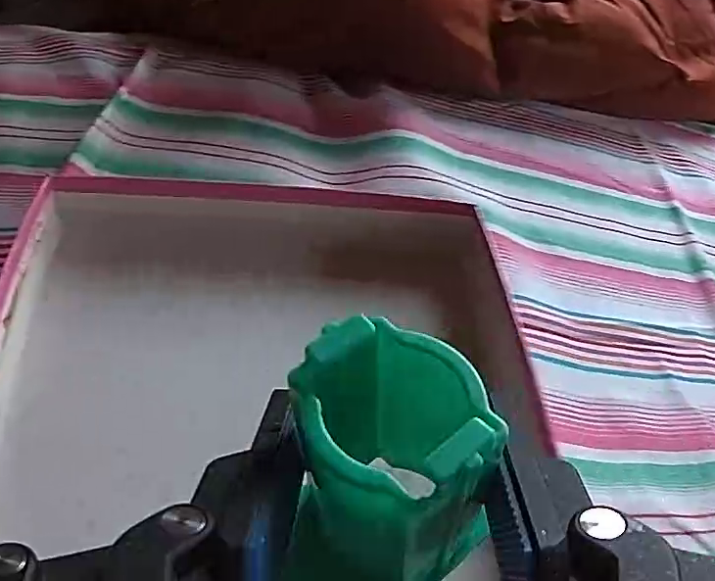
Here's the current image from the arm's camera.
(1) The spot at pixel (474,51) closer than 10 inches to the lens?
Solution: No.
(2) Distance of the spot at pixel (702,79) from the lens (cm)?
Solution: 41
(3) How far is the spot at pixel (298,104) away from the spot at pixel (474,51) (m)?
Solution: 0.12
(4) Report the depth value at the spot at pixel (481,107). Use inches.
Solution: 15
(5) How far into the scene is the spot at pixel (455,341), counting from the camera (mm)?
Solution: 241
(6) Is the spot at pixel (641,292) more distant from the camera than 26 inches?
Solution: No.
